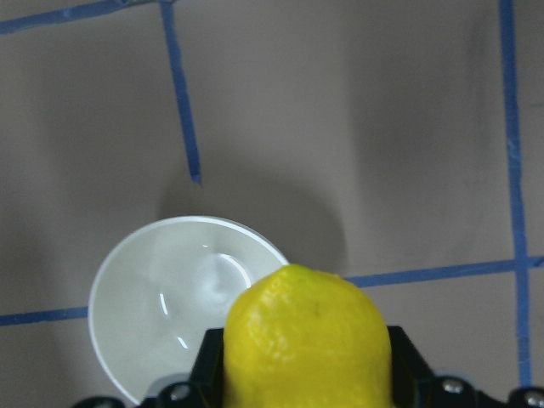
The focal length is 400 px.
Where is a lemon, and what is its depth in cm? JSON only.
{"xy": [307, 336], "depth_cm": 12.2}
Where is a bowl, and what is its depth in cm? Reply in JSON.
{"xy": [168, 284], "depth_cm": 33.2}
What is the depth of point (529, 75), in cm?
28.7
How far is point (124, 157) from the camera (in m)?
0.320
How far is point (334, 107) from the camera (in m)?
0.301
